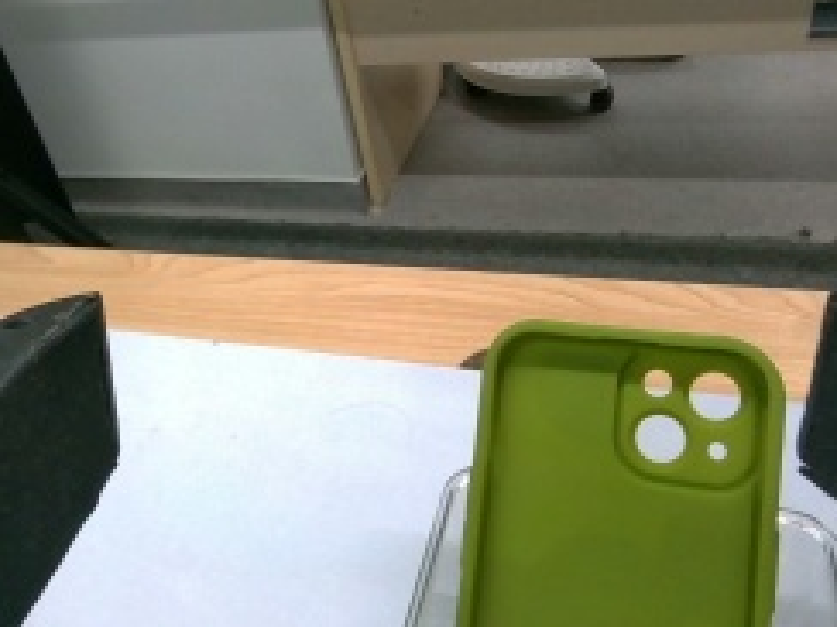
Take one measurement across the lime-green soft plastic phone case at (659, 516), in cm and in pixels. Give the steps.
True size ≈ 7.5 cm
Opposite edges: (471, 500), (772, 526)
Apparent size = √((772 − 471)² + (526 − 500)²) = 302 px
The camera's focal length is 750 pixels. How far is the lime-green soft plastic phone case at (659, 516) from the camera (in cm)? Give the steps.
Depth = focal length × true size ÷ apparent size = 750 × 7.5 ÷ 302 = 18.6 cm
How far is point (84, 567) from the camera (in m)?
0.297
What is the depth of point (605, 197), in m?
1.543
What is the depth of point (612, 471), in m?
0.200
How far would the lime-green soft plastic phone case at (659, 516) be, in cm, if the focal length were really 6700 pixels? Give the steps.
Depth = focal length × true size ÷ apparent size = 6700 × 7.5 ÷ 302 = 166.4 cm
